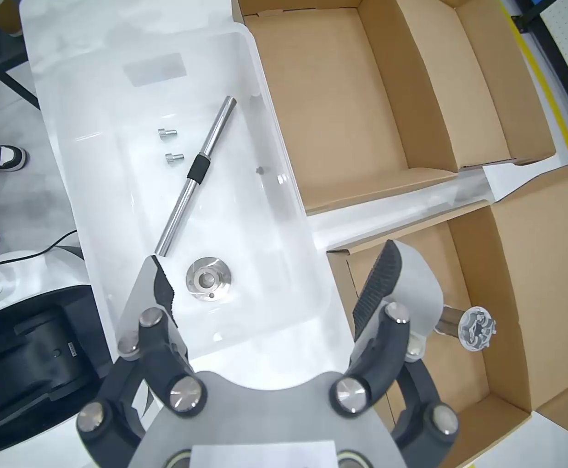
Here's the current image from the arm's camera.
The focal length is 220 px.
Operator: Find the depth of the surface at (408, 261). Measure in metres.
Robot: Around 0.087 metres.
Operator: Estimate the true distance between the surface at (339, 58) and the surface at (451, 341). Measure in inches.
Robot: I'd say 18.9 inches.
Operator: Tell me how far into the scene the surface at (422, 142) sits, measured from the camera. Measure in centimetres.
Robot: Estimated at 30.6 centimetres.
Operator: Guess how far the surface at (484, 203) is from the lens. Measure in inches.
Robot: Its depth is about 11.2 inches.
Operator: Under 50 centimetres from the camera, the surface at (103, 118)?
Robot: yes
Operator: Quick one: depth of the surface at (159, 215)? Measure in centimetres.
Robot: It's 28.3 centimetres away.
